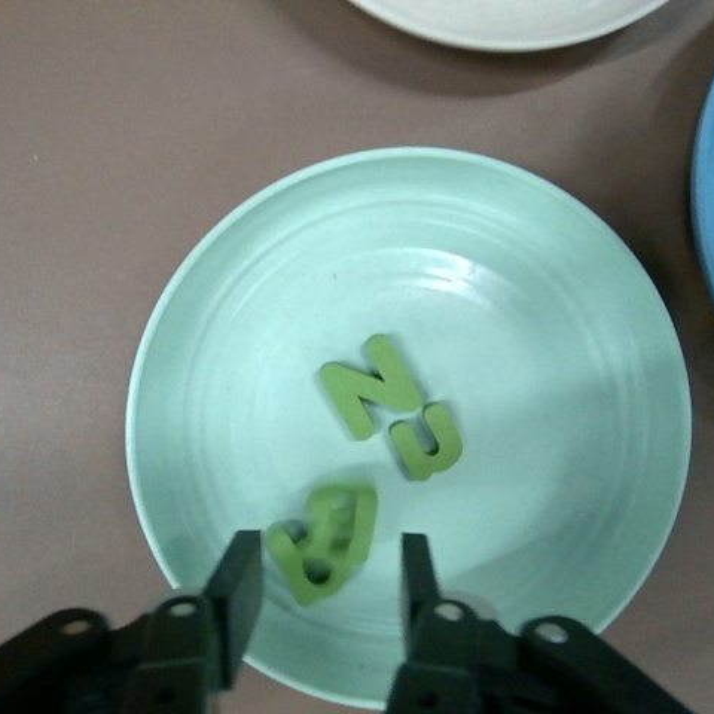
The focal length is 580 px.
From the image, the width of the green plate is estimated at 7.7 in.
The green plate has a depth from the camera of 7.9 in.
